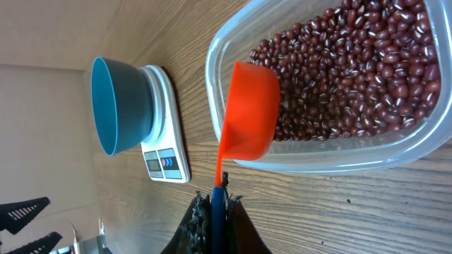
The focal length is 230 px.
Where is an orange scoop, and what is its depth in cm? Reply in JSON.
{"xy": [253, 99], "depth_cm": 14.0}
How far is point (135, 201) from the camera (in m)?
0.64
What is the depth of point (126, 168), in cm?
66.9
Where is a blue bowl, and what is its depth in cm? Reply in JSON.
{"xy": [121, 102], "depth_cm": 32.7}
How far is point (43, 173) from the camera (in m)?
0.95
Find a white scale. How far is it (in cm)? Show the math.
Location: (162, 144)
Endpoints: (147, 66), (169, 181)
Size in pixels = √((169 - 147)² + (181 - 66)²) = 117 px
True size ≈ 21.0 cm
Distance = focal length · true size / size in pixels = 230 · 21.0 / 117 = 41.3 cm
